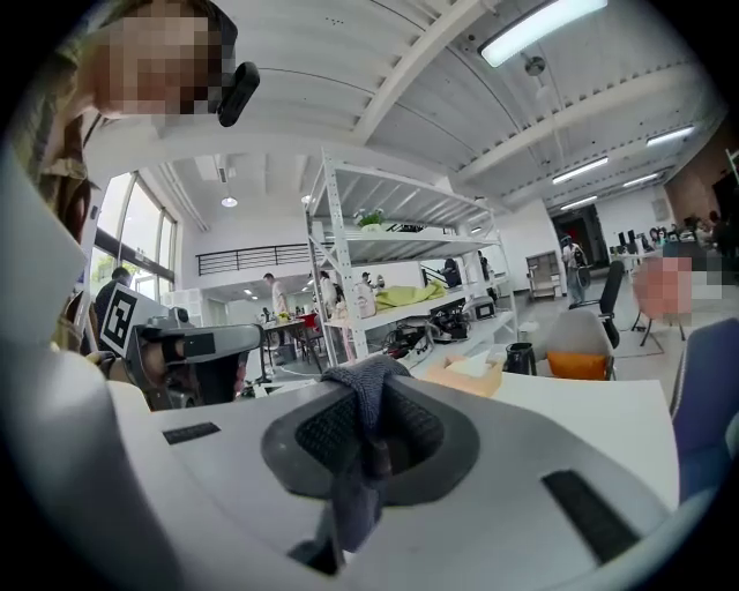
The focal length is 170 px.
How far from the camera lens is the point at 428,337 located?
3.742 ft

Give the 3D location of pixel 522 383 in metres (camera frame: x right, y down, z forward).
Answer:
(0.450, 0.288, 0.399)

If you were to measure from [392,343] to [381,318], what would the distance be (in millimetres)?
522

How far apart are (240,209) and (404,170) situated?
6368mm

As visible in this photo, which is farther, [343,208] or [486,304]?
[486,304]

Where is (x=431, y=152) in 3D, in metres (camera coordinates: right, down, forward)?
(0.794, -1.940, 2.029)

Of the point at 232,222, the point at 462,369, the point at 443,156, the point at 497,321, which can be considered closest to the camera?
the point at 462,369

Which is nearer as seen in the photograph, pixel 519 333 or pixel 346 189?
pixel 346 189

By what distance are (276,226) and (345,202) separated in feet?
20.07

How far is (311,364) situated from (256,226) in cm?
571.8

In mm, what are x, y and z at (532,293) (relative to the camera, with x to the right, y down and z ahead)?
(4500, 114, 3968)

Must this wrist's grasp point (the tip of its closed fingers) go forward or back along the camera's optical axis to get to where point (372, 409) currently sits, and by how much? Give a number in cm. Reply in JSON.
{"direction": "back", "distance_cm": 2.0}

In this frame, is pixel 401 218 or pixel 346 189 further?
pixel 401 218

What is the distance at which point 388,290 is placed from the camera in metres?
1.14

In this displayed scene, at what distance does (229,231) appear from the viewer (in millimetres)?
5016

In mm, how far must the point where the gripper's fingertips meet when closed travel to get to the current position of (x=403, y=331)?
1319

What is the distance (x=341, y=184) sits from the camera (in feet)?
3.22

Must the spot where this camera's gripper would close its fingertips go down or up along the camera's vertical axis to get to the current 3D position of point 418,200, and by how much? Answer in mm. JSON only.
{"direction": "up", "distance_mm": 830}

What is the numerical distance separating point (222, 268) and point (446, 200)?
6985 mm

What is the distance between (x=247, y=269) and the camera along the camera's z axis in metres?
5.43

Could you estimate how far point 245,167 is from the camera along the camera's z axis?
11.685ft

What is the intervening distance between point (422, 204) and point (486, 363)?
1.44 meters

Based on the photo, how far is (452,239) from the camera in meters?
1.20

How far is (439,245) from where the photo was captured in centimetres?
142.1

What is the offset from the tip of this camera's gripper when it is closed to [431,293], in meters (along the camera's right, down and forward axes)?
(0.355, -0.028, 0.942)

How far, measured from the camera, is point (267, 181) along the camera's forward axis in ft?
14.21

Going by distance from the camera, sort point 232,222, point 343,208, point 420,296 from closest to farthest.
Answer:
point 420,296 → point 343,208 → point 232,222
